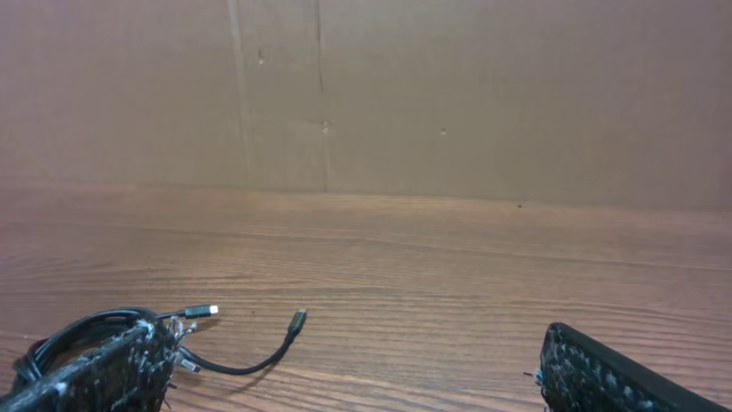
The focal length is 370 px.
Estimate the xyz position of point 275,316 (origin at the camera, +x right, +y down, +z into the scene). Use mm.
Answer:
(-89, 114, 374)

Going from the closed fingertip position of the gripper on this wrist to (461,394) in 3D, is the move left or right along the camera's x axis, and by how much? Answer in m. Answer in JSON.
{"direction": "right", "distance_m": 0.077}

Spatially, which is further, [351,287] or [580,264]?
[580,264]

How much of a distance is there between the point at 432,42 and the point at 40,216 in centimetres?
68.1

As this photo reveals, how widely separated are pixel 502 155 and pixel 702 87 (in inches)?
10.57

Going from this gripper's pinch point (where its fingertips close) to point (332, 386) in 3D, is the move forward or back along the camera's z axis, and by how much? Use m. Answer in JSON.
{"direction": "forward", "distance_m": 0.204}

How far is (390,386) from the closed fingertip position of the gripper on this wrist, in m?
0.23

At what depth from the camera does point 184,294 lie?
0.41 metres

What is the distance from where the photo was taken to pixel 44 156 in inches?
29.00

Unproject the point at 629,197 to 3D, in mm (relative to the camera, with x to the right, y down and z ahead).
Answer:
(415, -10, 573)

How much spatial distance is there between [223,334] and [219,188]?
0.39 metres

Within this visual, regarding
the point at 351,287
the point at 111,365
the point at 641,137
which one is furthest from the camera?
the point at 641,137

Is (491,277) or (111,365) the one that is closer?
(111,365)

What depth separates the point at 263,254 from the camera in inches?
18.81

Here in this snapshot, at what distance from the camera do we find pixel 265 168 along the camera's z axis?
2.175ft

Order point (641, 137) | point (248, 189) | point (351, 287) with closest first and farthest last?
point (351, 287), point (641, 137), point (248, 189)

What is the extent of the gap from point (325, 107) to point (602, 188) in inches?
17.90

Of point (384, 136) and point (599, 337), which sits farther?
point (384, 136)

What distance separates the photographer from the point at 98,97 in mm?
666

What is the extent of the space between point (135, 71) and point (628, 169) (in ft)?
2.68

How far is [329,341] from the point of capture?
34.2 cm

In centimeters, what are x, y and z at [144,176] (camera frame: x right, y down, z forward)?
(-42.2, -5.2, 71.4)

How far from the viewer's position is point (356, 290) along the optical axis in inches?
16.11

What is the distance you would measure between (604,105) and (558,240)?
8.40 inches

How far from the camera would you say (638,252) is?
460 millimetres

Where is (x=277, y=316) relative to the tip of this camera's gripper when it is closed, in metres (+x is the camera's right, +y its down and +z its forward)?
(-0.086, 0.079, 0.279)

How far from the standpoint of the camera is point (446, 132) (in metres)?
0.58
